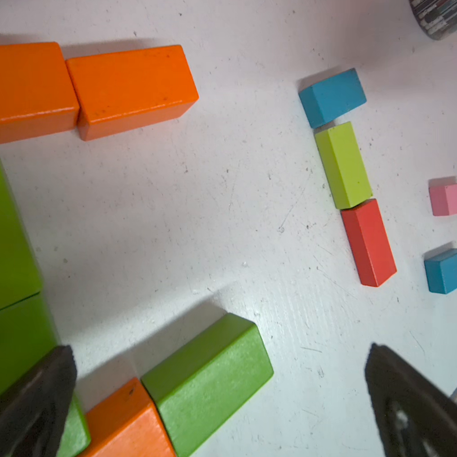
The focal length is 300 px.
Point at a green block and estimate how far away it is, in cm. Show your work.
Location: (217, 370)
Opposite edges: (162, 419), (263, 344)
Span in pixels = sqrt((263 - 162)^2 + (419 - 344)^2) = 126 px
Physical span ≈ 5.8 cm
Distance = focal length * physical span / span in pixels = 300 * 5.8 / 126 = 13.8 cm
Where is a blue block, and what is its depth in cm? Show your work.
Location: (331, 96)
Opposite edges: (325, 79), (340, 115)
Span in pixels = sqrt((340 - 325)^2 + (115 - 79)^2) = 39 px
Physical span ≈ 2.8 cm
Distance = focal length * physical span / span in pixels = 300 * 2.8 / 39 = 21.5 cm
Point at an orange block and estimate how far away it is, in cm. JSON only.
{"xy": [1, 92], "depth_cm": 11.6}
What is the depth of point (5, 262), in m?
0.11
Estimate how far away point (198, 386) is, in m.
0.14
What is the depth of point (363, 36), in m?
0.28
